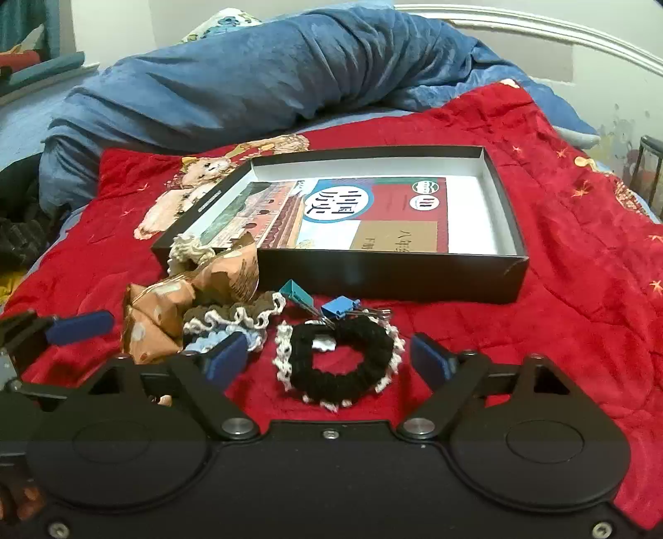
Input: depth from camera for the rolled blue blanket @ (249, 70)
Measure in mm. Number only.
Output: 554
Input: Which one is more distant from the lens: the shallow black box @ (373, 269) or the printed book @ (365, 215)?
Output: printed book
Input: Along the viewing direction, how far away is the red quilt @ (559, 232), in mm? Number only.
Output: 225
